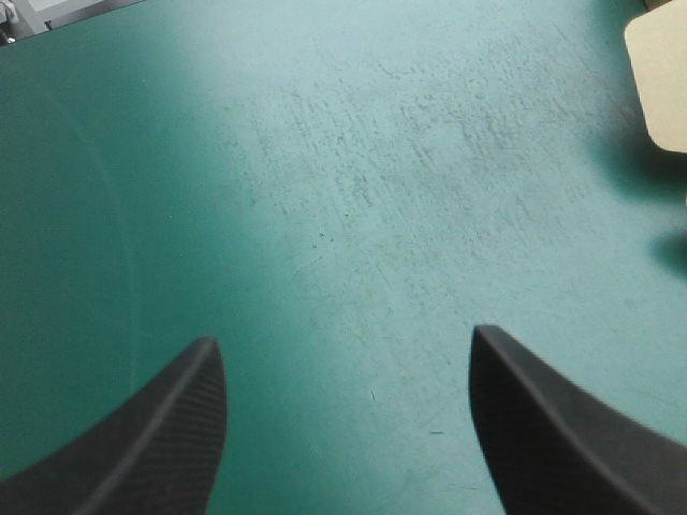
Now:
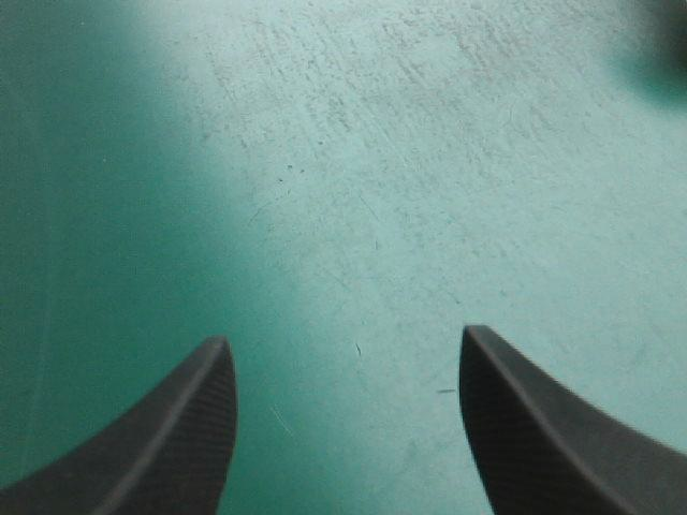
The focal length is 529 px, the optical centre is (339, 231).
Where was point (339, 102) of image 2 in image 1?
[363, 179]
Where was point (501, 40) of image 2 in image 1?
[498, 132]
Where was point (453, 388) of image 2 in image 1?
[441, 431]
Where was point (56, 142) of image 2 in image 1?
[129, 197]
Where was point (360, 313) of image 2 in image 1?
[374, 366]
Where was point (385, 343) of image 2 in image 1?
[393, 392]
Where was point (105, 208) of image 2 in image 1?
[174, 261]
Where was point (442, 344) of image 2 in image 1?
[435, 396]
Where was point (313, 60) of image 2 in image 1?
[342, 137]
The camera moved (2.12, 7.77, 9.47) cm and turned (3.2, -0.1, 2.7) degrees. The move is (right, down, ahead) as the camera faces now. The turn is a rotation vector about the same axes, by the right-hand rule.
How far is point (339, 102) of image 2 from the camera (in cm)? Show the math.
Same point in image 1: (363, 179)
Lens distortion: small
With the camera's turn undone = (363, 179) rotated by (-3.2, 0.1, -2.7) degrees = (362, 208)
Shift in y = 208 − 102 = 106 px
Pixels from centre = 208 − 231 = -23 px
Depth = (focal length × move down − pixels from centre × move ahead) / shift = (529 × 7.77 − (-23) × 9.47) / 106 = (4110.33 − (-217.81)) / 106 = 4328.14 / 106 = 40.8 cm
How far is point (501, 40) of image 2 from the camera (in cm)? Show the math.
Same point in image 1: (498, 132)
Lens distortion: small
With the camera's turn undone = (498, 132) rotated by (-3.2, 0.1, -2.7) degrees = (493, 155)
Shift in y = 155 − 40 = 115 px
Pixels from centre = 155 − 231 = -76 px
Depth = (focal length × move down − pixels from centre × move ahead) / shift = (529 × 7.77 − (-76) × 9.47) / 115 = (4110.33 − (-719.72)) / 115 = 4830.05 / 115 = 42.0 cm
